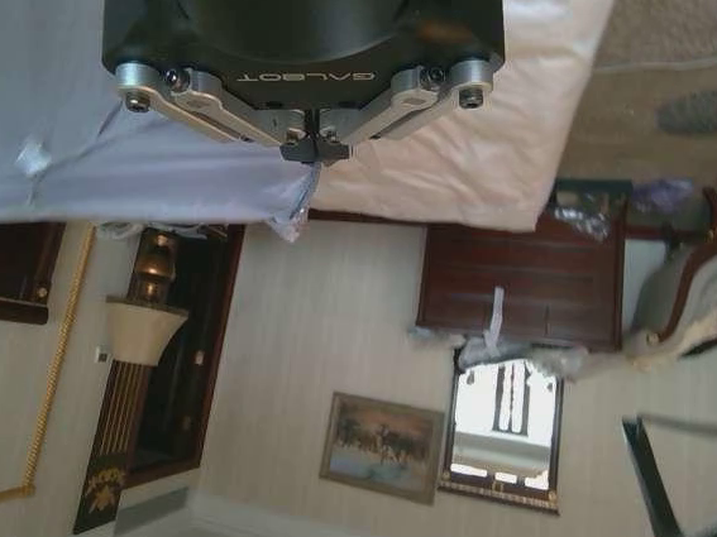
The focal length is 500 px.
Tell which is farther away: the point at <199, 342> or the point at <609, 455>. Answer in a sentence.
That's the point at <199, 342>.
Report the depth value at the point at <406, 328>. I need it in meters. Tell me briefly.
3.7 m from the camera.
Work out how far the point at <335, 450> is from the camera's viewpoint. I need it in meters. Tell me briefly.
Roughly 3.6 m from the viewpoint.
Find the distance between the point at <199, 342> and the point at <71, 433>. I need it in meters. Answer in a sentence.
It comes to 1.4 m.
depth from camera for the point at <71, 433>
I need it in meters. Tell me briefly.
Close to 2.6 m.
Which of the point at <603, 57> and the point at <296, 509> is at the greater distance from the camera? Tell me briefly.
Farther: the point at <296, 509>
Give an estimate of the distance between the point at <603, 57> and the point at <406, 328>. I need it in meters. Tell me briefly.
Roughly 2.3 m in a straight line.
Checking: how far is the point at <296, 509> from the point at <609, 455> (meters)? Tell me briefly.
Best guess: 2.1 m.
